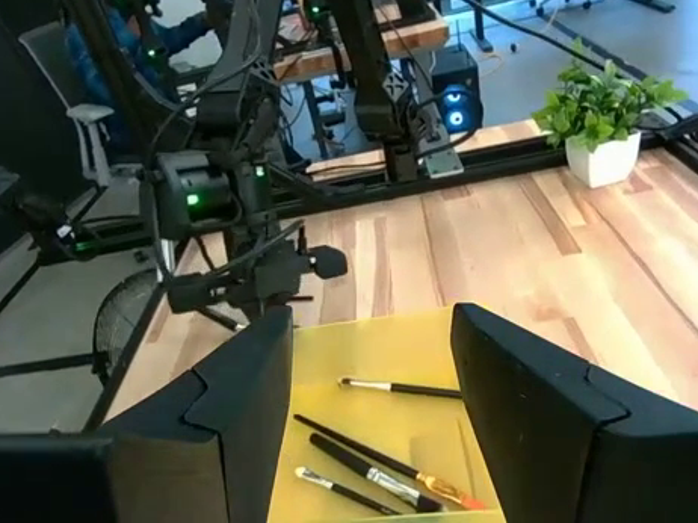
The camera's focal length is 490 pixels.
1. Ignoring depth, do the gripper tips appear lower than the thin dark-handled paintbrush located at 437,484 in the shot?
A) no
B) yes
A)
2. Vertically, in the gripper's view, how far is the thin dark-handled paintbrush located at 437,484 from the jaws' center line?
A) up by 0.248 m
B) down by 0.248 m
B)
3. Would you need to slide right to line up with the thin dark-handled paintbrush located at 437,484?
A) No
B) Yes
B)
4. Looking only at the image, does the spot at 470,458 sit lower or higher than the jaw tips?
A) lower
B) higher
A)
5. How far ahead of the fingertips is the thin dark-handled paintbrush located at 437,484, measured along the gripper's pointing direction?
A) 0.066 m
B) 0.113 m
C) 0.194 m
C)
